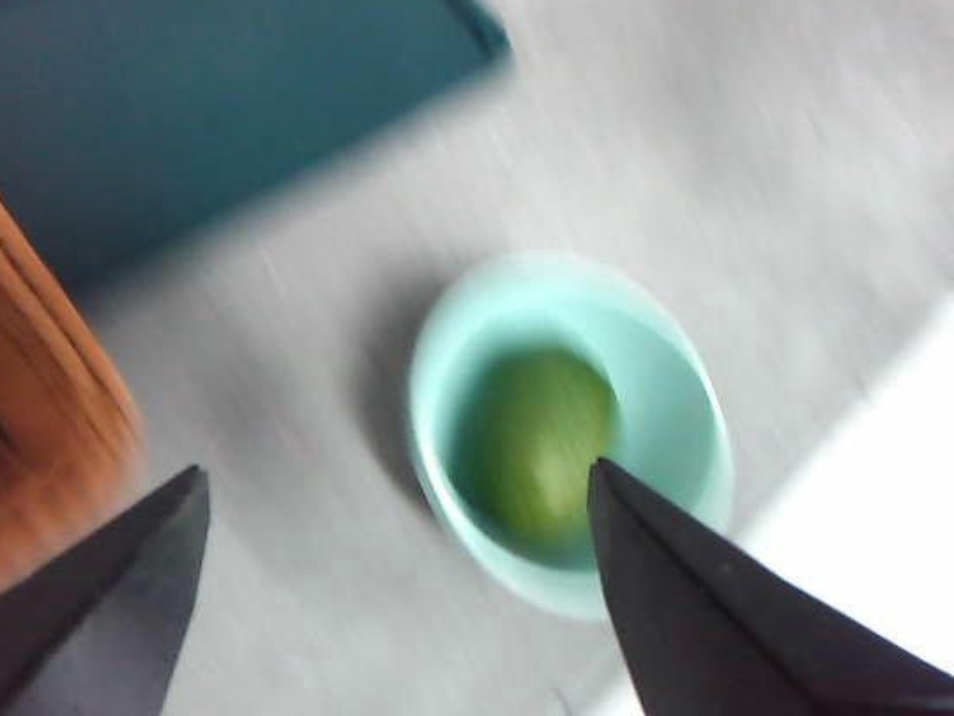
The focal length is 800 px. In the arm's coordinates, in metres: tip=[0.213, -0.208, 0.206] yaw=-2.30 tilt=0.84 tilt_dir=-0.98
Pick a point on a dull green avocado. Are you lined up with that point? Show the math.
Dull green avocado: at (539, 419)
Where the gripper would land if lowered straight down: (269, 599)
Gap right in the picture ≈ 0.085 m
Gap up in the picture ≈ 0.056 m
Picture right, in the arm's axes = (cos(yaw), sin(yaw)) = (cos(-2.30), sin(-2.30)) = (-0.666, -0.746)
Picture up, in the arm's axes = (-sin(yaw), cos(yaw)) = (0.746, -0.666)
Move = gap right * picture right + gap up * picture up = 0.085 * (-0.666, -0.746) + 0.056 * (0.746, -0.666) = (-0.015, -0.101) m
Goal = tip + move = (0.213, -0.208) + (-0.015, -0.101) = (0.198, -0.309) m
Length of the move = sqrt((-0.015)^2 + (-0.101)^2) = 0.102 m
Lined up (within 0.02 m)? 0.102 >= 0.02, so no
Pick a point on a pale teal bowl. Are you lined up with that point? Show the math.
Pale teal bowl: at (527, 299)
Where the gripper would land if lowered straight down: (269, 599)
Gap right in the picture ≈ 0.090 m
Gap up in the picture ≈ 0.108 m
Picture right, in the arm's axes = (cos(yaw), sin(yaw)) = (cos(-2.30), sin(-2.30)) = (-0.666, -0.746)
Picture up, in the arm's axes = (-sin(yaw), cos(yaw)) = (0.746, -0.666)
Move = gap right * picture right + gap up * picture up = 0.090 * (-0.666, -0.746) + 0.108 * (0.746, -0.666) = (0.021, -0.139) m
Goal = tip + move = (0.213, -0.208) + (0.021, -0.139) = (0.234, -0.347) m
Length of the move = sqrt(0.021^2 + (-0.139)^2) = 0.141 m
Lined up (within 0.02 m)? 0.141 >= 0.02, so no
